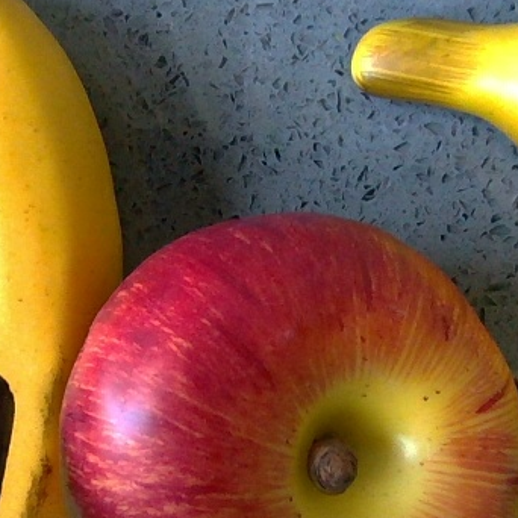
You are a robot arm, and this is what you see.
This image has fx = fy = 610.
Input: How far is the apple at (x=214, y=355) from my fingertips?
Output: 0.030m.
